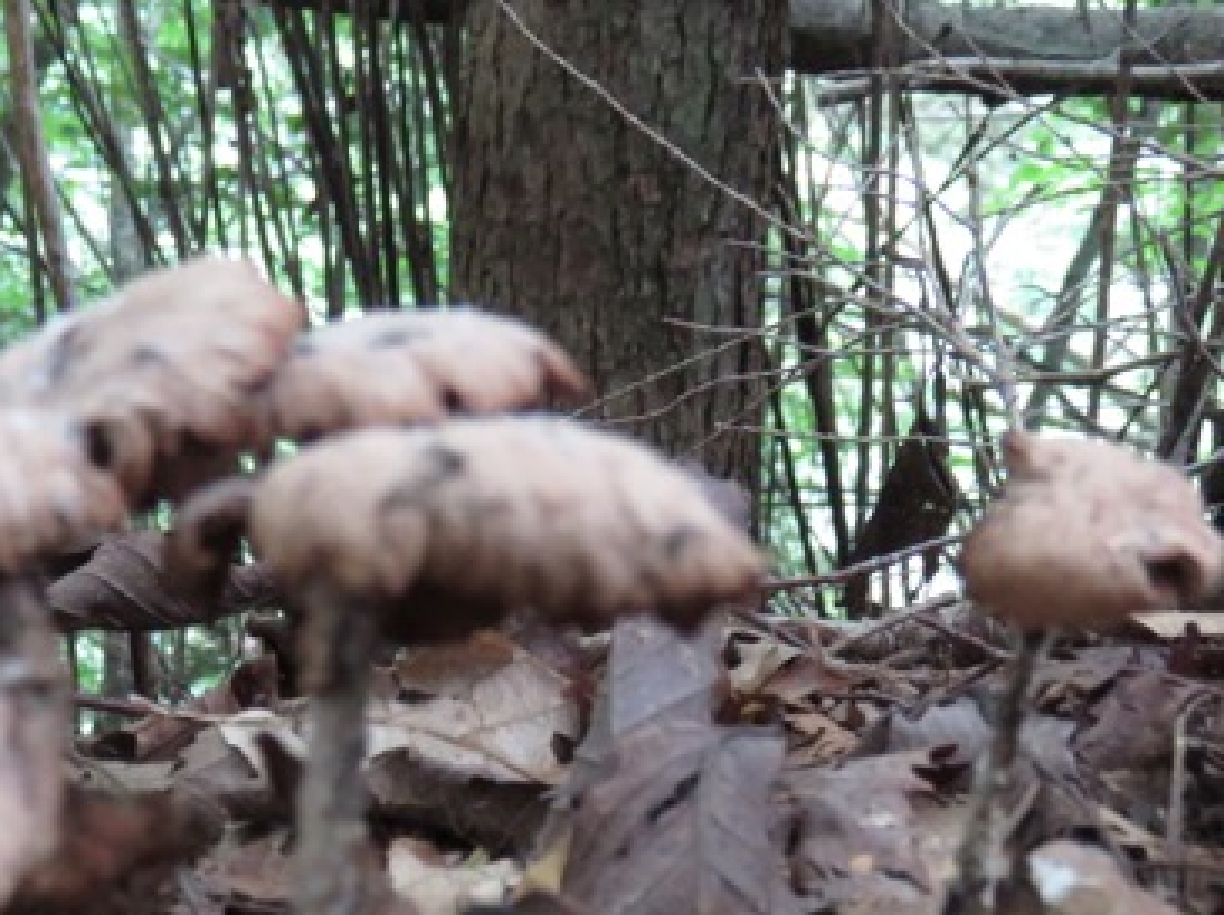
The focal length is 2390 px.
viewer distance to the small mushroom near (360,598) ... 17.6 centimeters
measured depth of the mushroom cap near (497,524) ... 16.5 centimeters
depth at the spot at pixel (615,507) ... 16.9 centimeters
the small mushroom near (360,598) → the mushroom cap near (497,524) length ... 1.5 centimeters
